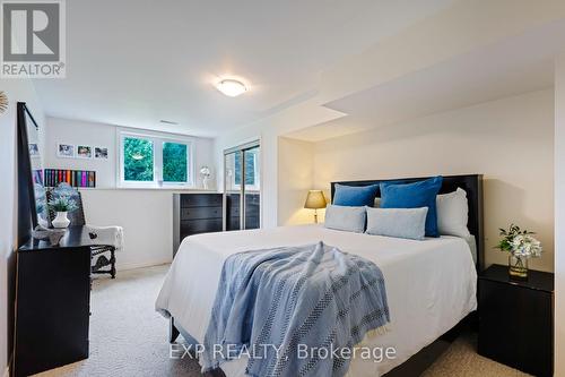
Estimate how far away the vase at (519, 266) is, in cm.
191.7
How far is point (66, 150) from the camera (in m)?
3.954
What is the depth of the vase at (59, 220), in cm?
215.4
